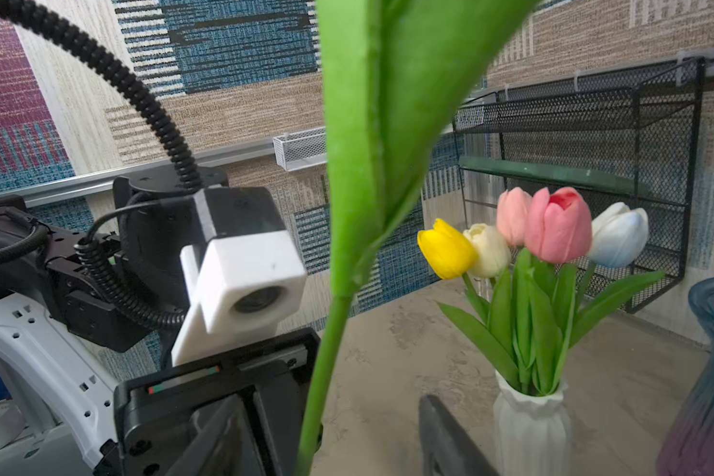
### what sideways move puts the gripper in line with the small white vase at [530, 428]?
Roughly 162 mm right for the small white vase at [530, 428].

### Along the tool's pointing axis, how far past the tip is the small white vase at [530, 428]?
Roughly 111 mm ahead of the tips.

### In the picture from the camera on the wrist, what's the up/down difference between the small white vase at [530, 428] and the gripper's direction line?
165 mm down in the tool frame.

